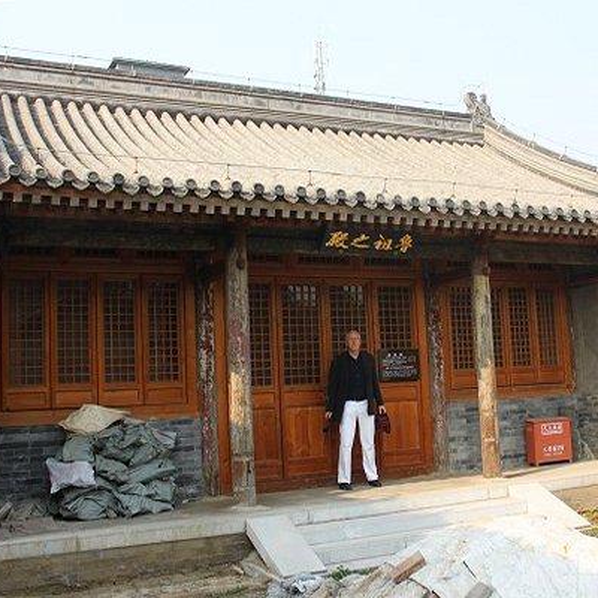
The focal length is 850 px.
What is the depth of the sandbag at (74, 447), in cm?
748.0
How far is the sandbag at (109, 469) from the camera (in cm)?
749.6
